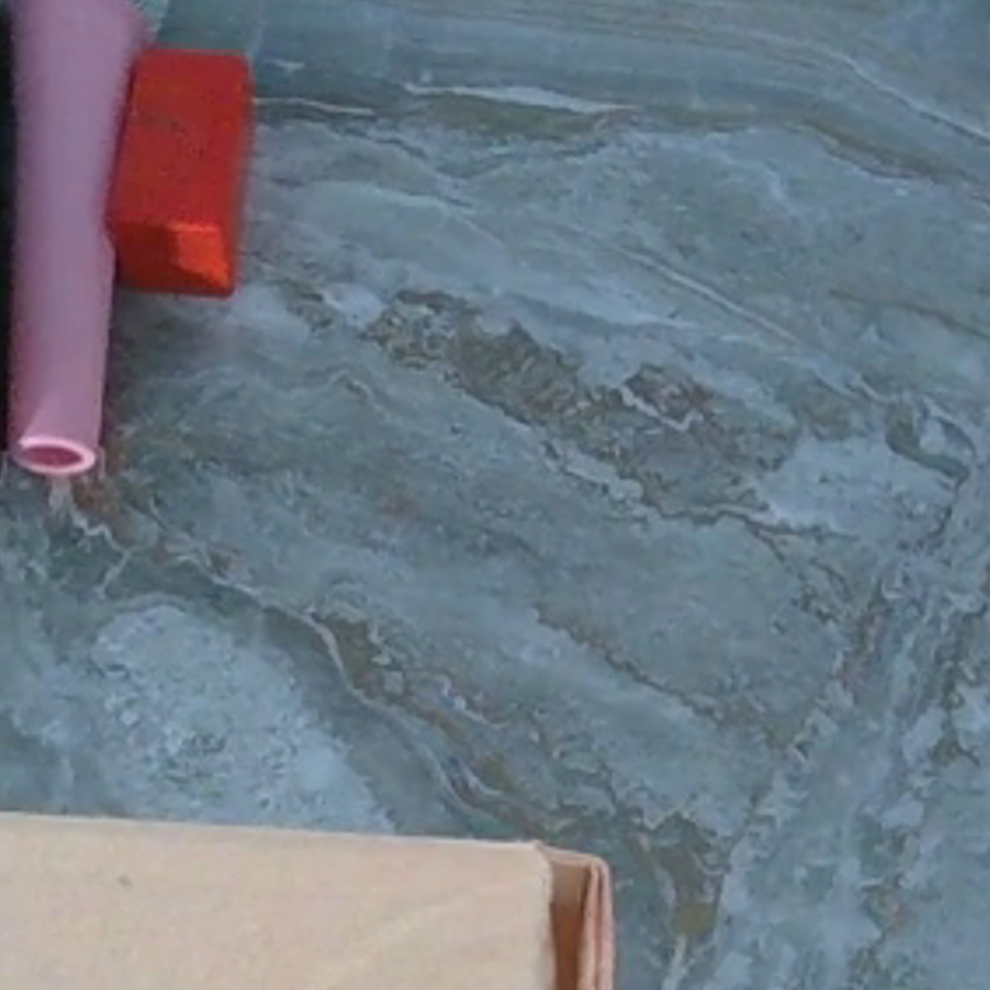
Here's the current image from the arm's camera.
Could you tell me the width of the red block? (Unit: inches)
1.3
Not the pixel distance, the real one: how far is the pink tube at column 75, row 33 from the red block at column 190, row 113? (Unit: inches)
1.4
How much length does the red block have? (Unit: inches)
2.6
